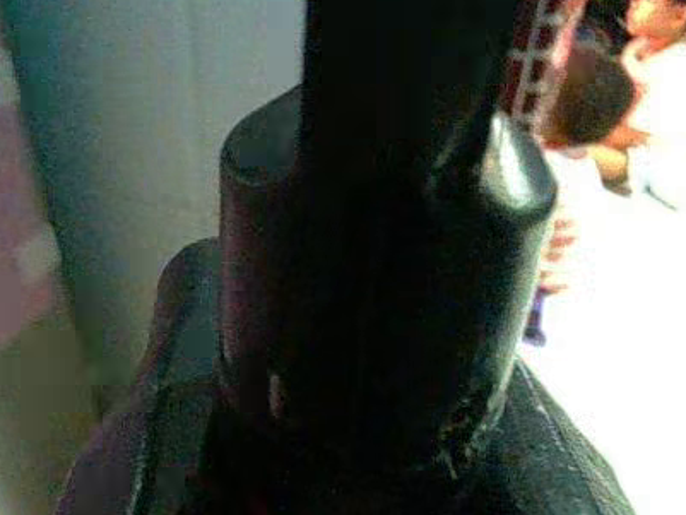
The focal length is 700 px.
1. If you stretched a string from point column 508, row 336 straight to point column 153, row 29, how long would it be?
~19.2 inches
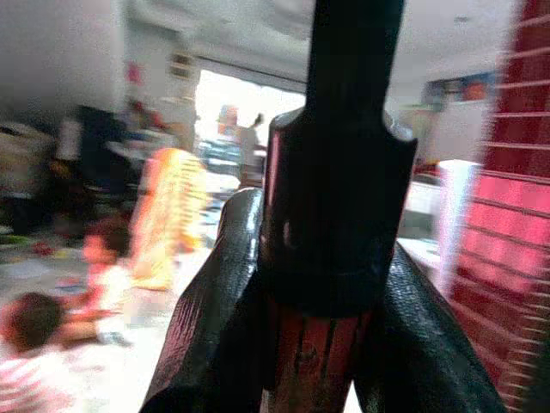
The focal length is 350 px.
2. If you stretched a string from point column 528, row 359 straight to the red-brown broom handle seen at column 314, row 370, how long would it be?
~24.2 inches
